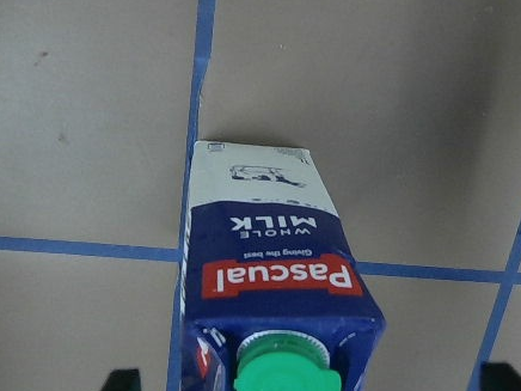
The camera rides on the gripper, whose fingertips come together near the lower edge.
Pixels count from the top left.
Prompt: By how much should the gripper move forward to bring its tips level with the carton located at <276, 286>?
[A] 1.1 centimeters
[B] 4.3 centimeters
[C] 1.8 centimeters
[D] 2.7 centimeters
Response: [B] 4.3 centimeters

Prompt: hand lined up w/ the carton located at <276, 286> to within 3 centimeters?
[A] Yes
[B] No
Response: [A] Yes

